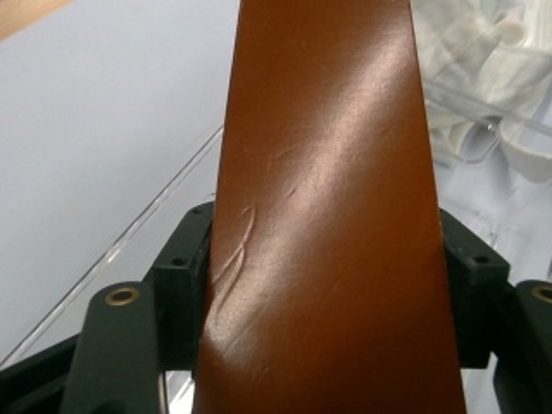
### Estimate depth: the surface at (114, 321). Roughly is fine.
Around 6 cm.

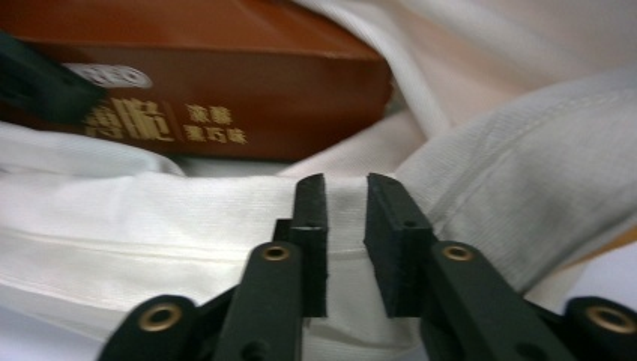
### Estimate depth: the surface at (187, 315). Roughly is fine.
Around 6 cm.

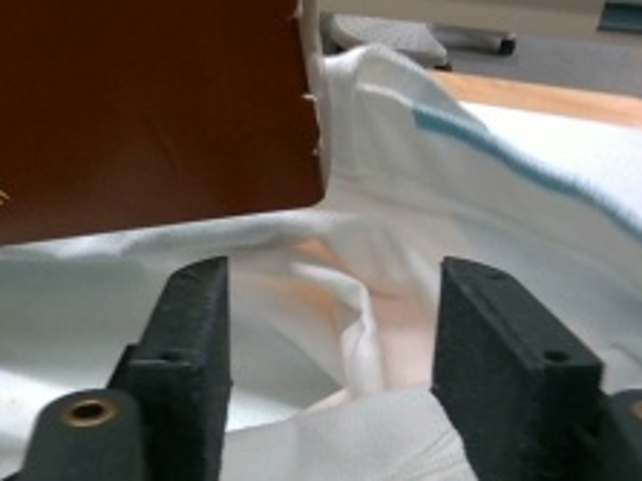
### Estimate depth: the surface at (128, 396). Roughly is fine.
Around 7 cm.

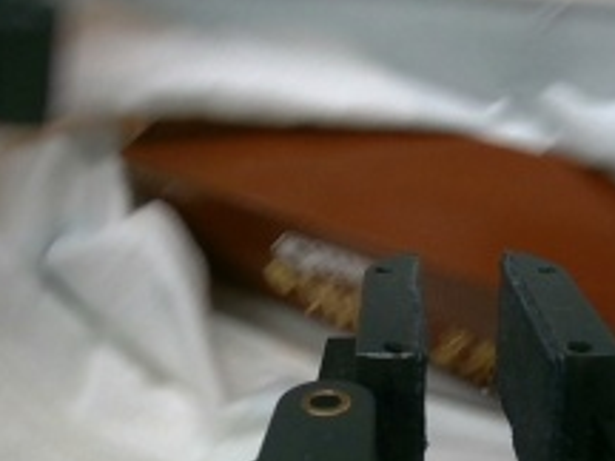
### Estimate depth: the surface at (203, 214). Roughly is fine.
Around 19 cm.

